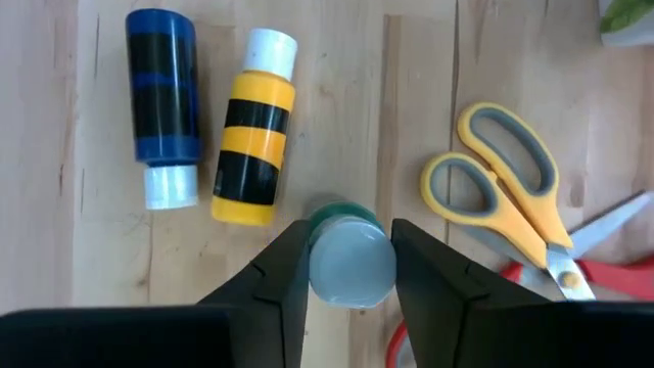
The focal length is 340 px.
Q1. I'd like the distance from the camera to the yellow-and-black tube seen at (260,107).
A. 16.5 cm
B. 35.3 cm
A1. A.

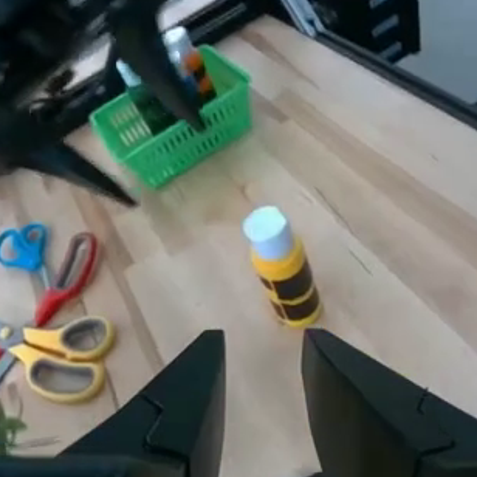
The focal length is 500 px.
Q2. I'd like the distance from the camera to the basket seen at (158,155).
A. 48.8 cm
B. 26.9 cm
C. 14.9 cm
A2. A.

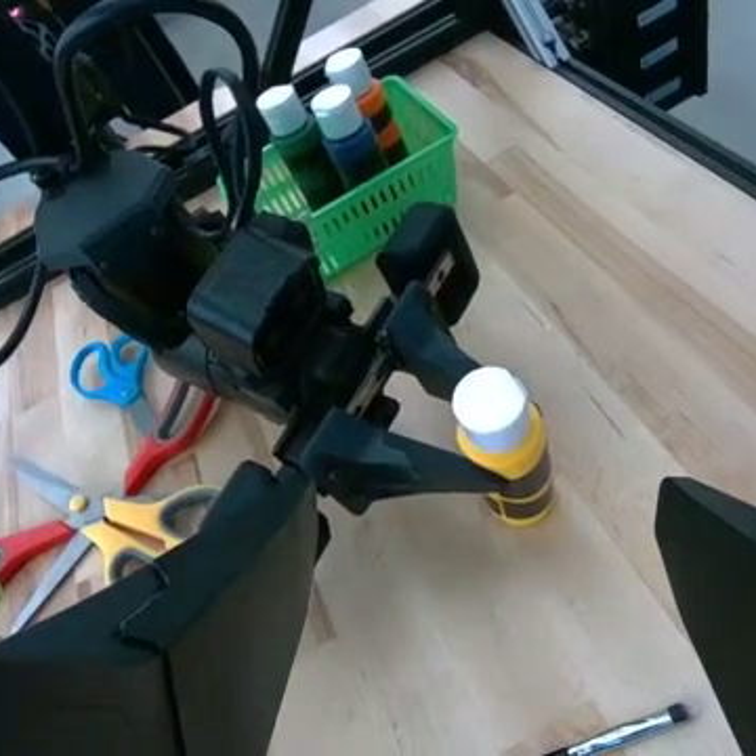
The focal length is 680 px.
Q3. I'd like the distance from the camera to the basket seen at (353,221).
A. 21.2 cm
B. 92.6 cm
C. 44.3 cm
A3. C.

